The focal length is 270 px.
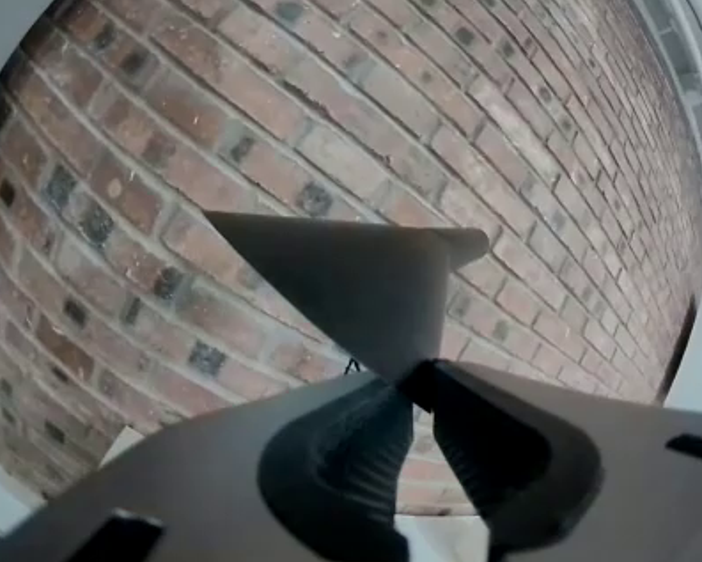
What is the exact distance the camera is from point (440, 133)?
1.030 ft

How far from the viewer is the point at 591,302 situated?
458 millimetres

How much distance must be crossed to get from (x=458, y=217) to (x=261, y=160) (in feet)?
0.868

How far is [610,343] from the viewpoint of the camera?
1.698ft

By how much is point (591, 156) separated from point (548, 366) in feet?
1.528

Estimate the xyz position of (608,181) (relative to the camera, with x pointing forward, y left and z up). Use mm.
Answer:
(401, -579, 212)

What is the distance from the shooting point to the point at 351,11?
0.253 meters

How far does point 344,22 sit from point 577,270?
0.605 m

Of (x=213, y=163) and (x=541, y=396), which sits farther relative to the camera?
(x=213, y=163)

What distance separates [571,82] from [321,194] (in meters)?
0.559

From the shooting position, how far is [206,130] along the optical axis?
0.872 ft

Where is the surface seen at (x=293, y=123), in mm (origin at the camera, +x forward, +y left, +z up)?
(281, 74, 178)

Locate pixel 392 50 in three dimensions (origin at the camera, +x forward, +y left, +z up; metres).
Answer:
(0.275, -0.040, 0.304)

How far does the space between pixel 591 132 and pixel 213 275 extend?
28.57 inches

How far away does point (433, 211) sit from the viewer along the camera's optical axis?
1.107 ft

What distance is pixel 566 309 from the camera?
1.440 feet

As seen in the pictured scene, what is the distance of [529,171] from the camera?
0.353 meters

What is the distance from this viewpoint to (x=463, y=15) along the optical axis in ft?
0.887

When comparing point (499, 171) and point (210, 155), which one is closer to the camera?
point (210, 155)

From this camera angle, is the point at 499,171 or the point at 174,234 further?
the point at 499,171

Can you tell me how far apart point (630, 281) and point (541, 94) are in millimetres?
582

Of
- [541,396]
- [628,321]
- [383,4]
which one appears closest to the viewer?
[541,396]

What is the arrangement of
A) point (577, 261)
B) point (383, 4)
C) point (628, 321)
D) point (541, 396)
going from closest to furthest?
point (541, 396) < point (383, 4) < point (577, 261) < point (628, 321)
